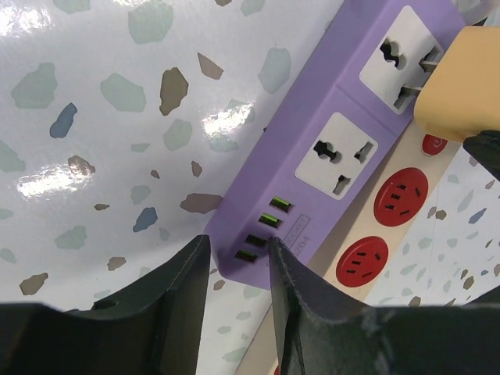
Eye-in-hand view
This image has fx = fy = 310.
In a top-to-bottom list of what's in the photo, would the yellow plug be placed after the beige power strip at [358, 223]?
No.
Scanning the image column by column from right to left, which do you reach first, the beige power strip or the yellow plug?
The yellow plug.
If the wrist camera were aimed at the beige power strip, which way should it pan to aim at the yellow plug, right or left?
Right.
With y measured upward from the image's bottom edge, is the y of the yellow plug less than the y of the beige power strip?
No.
